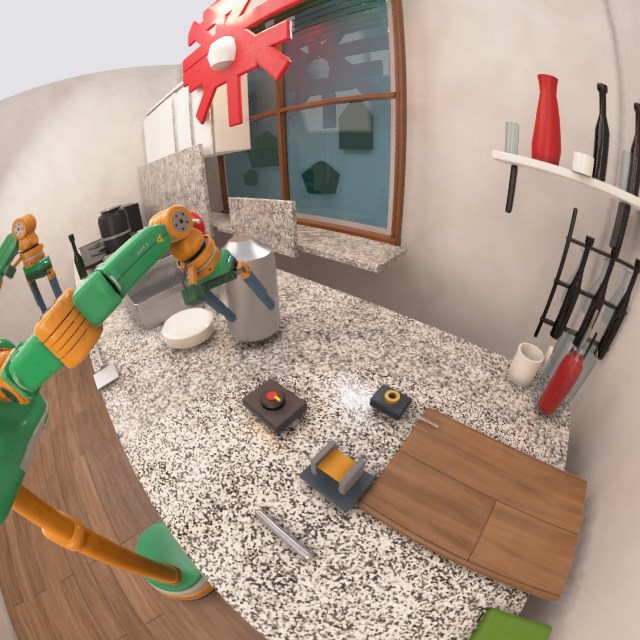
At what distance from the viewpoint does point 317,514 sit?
0.429 m

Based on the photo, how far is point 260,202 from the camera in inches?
56.08

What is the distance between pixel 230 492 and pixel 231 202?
63.91 inches

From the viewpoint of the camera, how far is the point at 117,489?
1.131m

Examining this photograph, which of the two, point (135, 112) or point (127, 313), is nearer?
point (127, 313)

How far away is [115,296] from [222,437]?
0.434 metres

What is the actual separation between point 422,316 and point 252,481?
5.244 ft

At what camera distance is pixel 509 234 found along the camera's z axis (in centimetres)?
118.7

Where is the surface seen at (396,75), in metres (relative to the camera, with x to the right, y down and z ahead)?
(0.384, -1.227, 0.982)

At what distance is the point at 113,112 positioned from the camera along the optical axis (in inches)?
76.01

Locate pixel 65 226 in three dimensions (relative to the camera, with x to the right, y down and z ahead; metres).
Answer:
(-2.870, -1.054, 2.086)

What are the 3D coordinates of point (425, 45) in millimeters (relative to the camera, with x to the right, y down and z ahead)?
(574, -1492, 908)

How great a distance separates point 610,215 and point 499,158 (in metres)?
0.840

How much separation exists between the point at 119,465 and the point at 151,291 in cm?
114.3

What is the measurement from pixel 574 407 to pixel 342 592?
41.55 inches

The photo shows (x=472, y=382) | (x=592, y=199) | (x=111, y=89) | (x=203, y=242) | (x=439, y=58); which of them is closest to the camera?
(x=203, y=242)

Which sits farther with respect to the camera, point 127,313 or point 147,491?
point 127,313

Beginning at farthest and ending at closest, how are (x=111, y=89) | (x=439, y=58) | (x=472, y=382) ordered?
(x=111, y=89) > (x=439, y=58) > (x=472, y=382)

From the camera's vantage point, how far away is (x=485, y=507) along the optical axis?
382 millimetres

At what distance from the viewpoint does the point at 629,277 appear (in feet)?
1.711

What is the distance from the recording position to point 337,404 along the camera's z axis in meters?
0.657

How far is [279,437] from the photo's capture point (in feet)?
1.899

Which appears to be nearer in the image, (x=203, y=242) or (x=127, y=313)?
(x=203, y=242)
